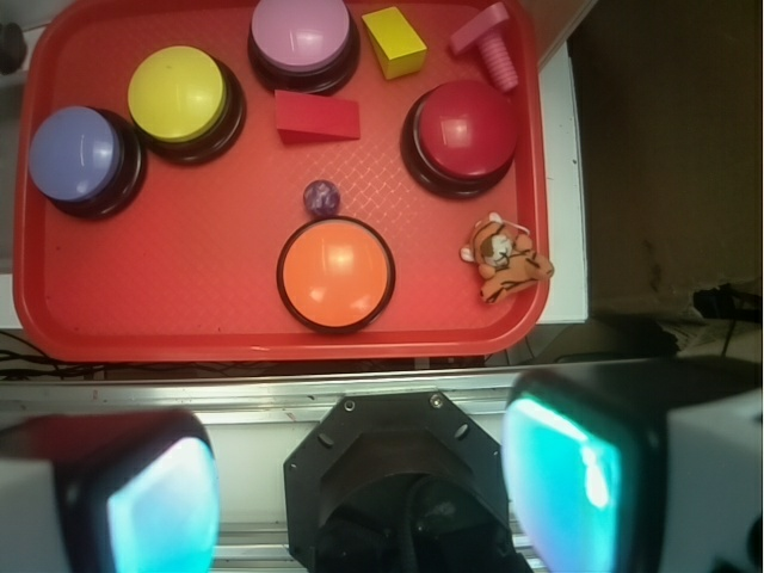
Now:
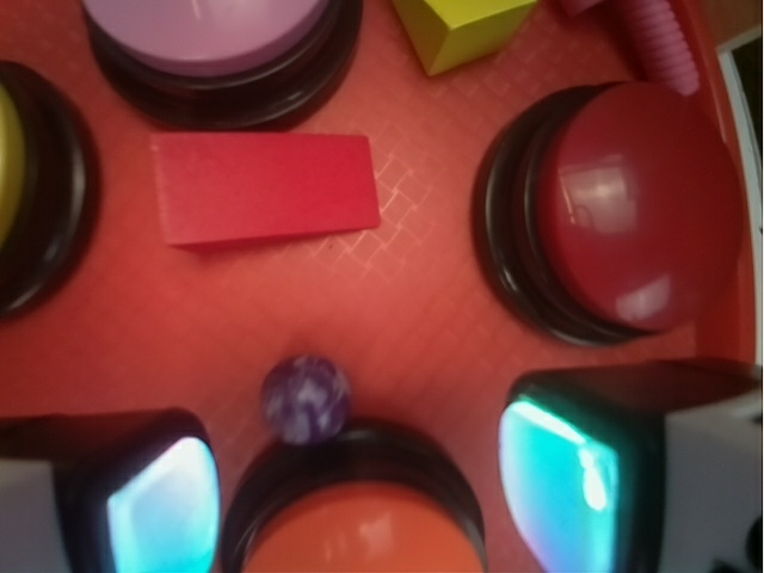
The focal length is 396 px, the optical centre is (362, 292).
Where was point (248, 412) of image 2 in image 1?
[296, 210]
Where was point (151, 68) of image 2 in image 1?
[277, 67]
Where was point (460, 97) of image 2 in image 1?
[400, 89]
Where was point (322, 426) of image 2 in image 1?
[326, 202]
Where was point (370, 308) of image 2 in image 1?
[352, 172]
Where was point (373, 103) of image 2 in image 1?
[361, 89]
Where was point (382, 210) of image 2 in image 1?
[361, 132]
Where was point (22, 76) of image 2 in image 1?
[221, 64]
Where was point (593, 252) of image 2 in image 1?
[436, 141]
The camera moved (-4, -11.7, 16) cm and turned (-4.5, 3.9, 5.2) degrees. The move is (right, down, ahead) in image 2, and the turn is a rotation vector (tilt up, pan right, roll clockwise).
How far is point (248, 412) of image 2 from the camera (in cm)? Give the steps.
Match in image 1: (296, 210)
Lens distortion: small
Without the rotation = (296, 210) rotated by (4.5, -3.9, -5.2) degrees = (258, 183)
Parallax in y = 183 - 412 = -229 px
Pixels from centre = 183 - 292 = -109 px
Depth = (focal length × move down - pixels from centre × move ahead) / parallax = (396 × (-11.7) - (-109) × 16) / (-229) = (-4633.2 - (-1744)) / (-229) = -2889.2 / (-229) = 12.6 cm
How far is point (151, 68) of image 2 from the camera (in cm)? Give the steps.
Match in image 1: (277, 67)
Lens distortion: too large to triangulate
Depth by eye ≈ 9.9 cm
